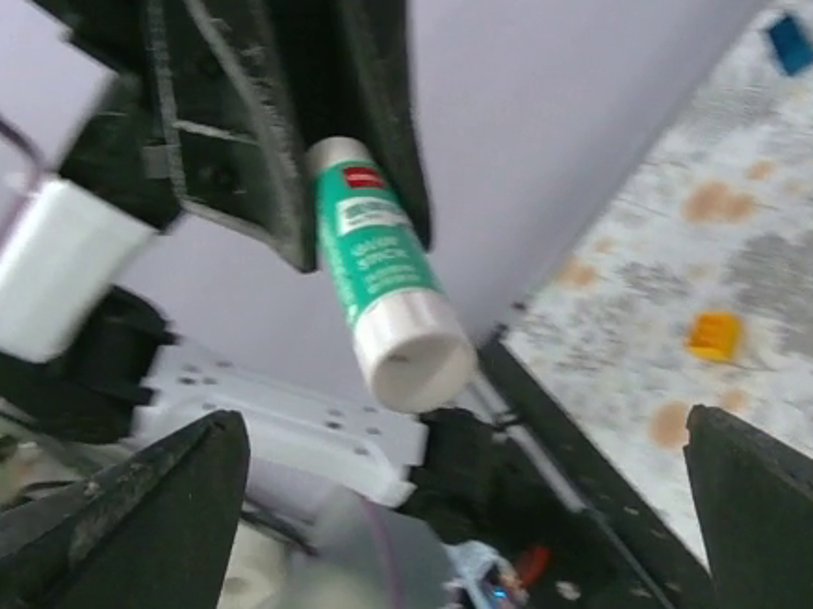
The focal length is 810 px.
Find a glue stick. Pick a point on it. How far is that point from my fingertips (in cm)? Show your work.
Where the fingertips would meet: at (465, 424), depth ≈ 14.9 cm
Glue stick: at (414, 353), depth ≈ 13.7 cm
Forward = object depth - fingertip depth = 13.7 - 14.9 = -1.2 cm
Right of the fingertips ≈ -0.9 cm
Down from the fingertips ≈ -1.3 cm
Total distance = √(forward² + right² + down²) = √((-1.2)² + (-0.9)² + (-1.3)²) = 2.0 cm
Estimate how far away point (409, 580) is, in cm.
77.8
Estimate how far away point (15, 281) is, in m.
0.427
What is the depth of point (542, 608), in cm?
62.2
